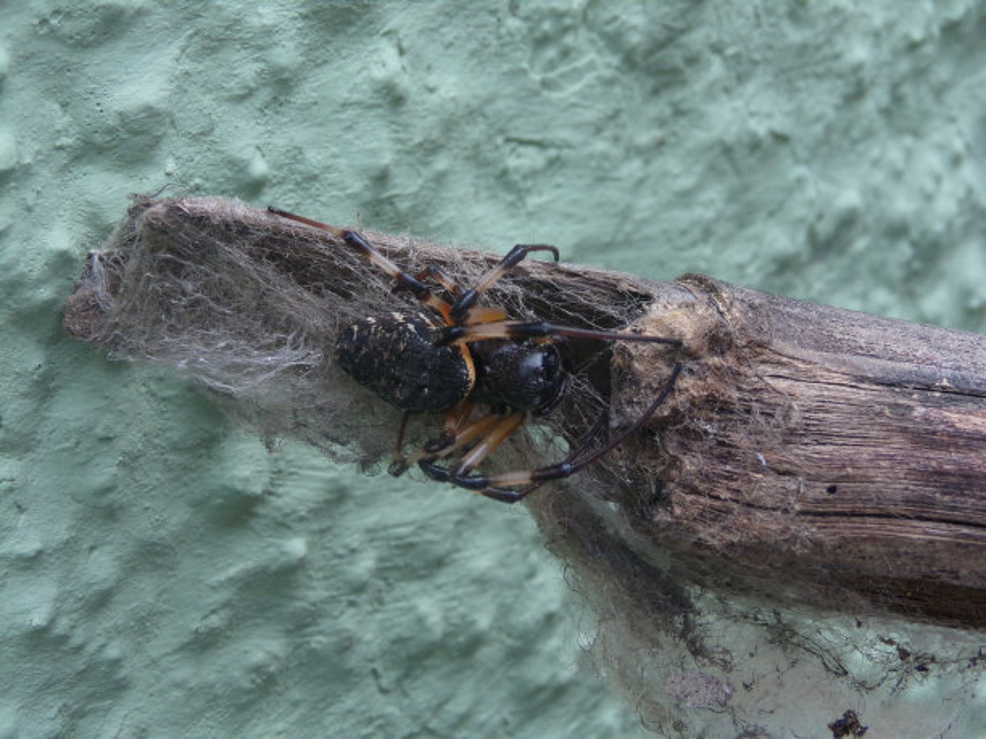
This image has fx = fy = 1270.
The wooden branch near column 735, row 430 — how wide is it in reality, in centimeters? The physical width of the wooden branch near column 735, row 430 comes out to 3 cm.
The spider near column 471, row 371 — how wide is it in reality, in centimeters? The physical width of the spider near column 471, row 371 comes out to 3 cm.
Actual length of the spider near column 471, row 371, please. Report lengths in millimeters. The real-world length of the spider near column 471, row 371 comes to approximately 46 mm.
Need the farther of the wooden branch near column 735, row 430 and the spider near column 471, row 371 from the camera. Measured from the camera, the farther of the wooden branch near column 735, row 430 and the spider near column 471, row 371 is the spider.
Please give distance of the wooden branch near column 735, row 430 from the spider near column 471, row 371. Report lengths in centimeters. The spider near column 471, row 371 lies at a distance from the wooden branch near column 735, row 430 of about 3 cm.
